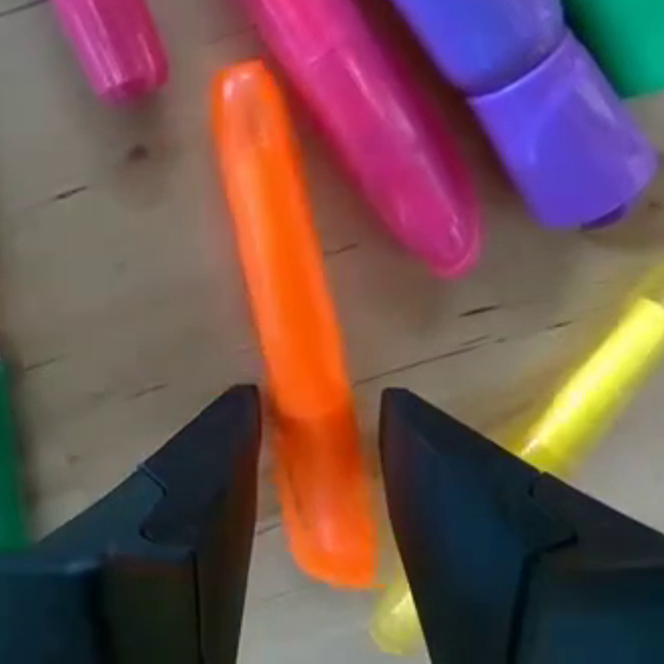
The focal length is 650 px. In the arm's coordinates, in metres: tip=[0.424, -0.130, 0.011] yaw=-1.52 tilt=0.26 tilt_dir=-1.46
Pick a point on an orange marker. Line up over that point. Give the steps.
Orange marker: pixel (325, 494)
Going straight down, the gripper lands at: (329, 422)
Error right in the picture ≈ -0.004 m
Error up in the picture ≈ -0.006 m
Picture right, in the arm's axes = (cos(yaw), sin(yaw)) = (cos(-1.52), sin(-1.52)) = (0.051, -0.999)
Picture up, in the arm's axes = (-sin(yaw), cos(yaw)) = (0.999, 0.051)
Move = error right · picture right + error up · picture up = -0.004 · (0.051, -0.999) + (-0.006) · (0.999, 0.051) = (-0.006, 0.004) m
Target = tip + move = (0.424, -0.130) + (-0.006, 0.004) = (0.418, -0.126) m
Distance to move = √((-0.006)² + 0.004²) = 0.007 m
Lined up already (within 0.02 m)? 0.007 < 0.02, so yes
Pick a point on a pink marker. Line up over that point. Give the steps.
Pink marker: pixel (89, 5)
Going straight down, the gripper lands at: (329, 422)
Error right in the picture ≈ -0.033 m
Error up in the picture ≈ 0.063 m
Picture right, in the arm's axes = (cos(yaw), sin(yaw)) = (cos(-1.52), sin(-1.52)) = (0.051, -0.999)
Picture up, in the arm's axes = (-sin(yaw), cos(yaw)) = (0.999, 0.051)
Move = error right · picture right + error up · picture up = -0.033 · (0.051, -0.999) + 0.063 · (0.999, 0.051) = (0.061, 0.036) m
Target = tip + move = (0.424, -0.130) + (0.061, 0.036) = (0.485, -0.094) m
Distance to move = √(0.061² + 0.036²) = 0.071 m
Lined up already (within 0.02 m)? 0.071 ≥ 0.02, so no
